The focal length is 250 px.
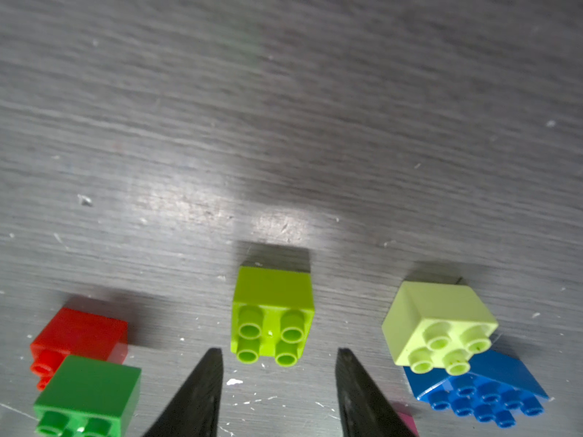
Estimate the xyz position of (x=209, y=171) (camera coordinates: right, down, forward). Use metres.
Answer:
(-0.029, -0.015, 0.085)

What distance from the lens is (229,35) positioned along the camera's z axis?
0.215ft

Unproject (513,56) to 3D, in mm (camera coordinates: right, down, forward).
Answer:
(61, -42, 69)

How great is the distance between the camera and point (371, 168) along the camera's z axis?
85 millimetres

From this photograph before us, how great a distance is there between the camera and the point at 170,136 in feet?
0.258

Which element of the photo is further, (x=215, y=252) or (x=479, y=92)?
(x=215, y=252)

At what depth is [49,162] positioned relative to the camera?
0.270 feet

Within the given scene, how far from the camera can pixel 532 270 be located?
0.363 feet

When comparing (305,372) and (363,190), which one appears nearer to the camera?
(363,190)

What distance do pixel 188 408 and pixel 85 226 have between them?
7.7 cm

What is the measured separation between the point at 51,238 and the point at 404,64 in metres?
0.142

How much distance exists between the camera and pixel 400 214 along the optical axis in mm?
95

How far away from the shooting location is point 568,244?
103 mm

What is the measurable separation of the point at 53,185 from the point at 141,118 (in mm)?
44

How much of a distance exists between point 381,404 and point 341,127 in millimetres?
76

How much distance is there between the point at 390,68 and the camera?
70 millimetres

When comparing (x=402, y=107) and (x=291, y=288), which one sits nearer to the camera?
(x=402, y=107)

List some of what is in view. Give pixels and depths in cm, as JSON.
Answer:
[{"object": "yellow-green brick", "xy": [273, 314], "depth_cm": 9.4}]
